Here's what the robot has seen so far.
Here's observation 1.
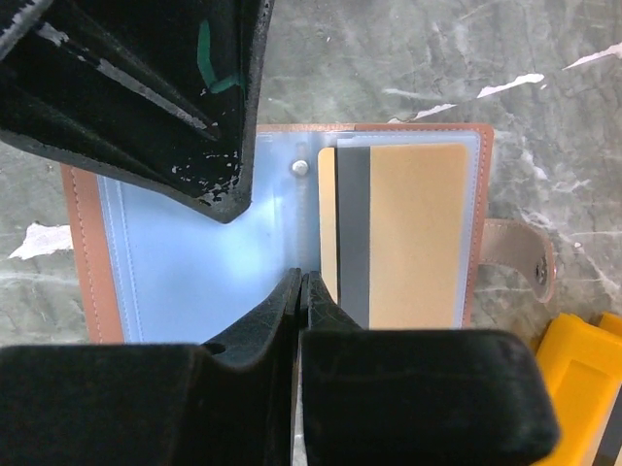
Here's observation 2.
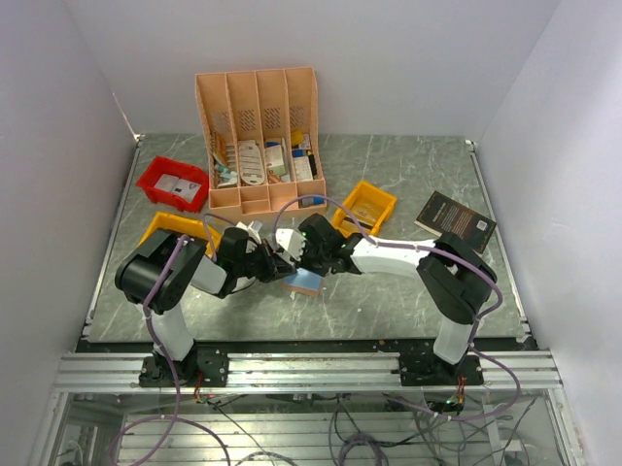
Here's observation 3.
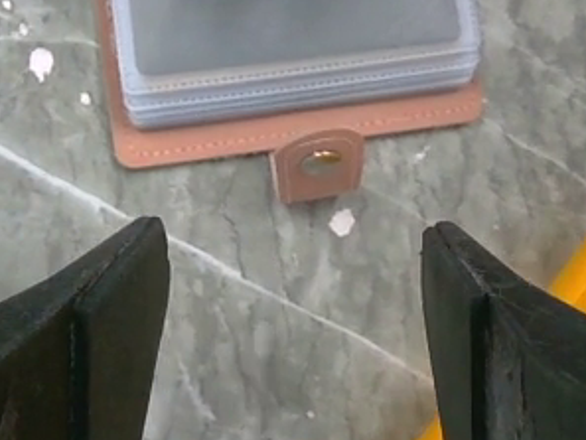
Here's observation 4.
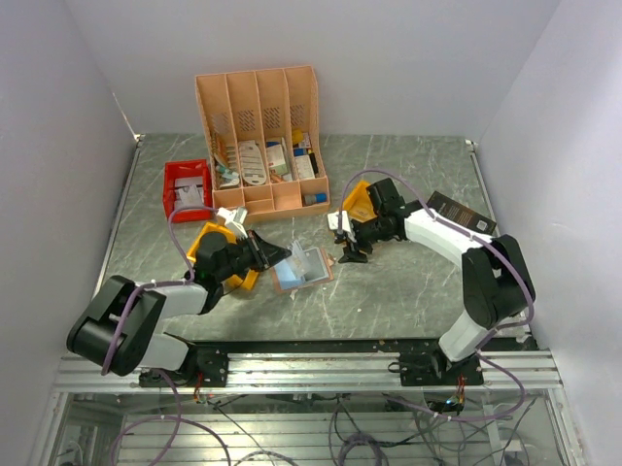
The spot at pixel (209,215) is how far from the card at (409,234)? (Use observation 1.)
7.4 cm
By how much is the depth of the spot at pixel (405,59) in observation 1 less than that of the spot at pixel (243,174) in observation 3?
7.6 cm
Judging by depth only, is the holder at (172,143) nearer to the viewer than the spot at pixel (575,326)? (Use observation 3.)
nope
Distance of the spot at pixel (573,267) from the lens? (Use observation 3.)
20.1 cm
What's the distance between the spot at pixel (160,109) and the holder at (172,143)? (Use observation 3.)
1.5 cm
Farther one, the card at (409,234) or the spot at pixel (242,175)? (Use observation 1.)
the card at (409,234)
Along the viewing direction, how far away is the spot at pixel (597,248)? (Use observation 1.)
18.9 cm
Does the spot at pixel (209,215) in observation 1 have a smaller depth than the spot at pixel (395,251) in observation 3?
yep
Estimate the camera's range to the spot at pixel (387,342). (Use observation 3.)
22.7 cm
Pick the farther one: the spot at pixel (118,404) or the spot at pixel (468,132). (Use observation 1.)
the spot at pixel (468,132)
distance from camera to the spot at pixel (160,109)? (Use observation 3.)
20.0 cm
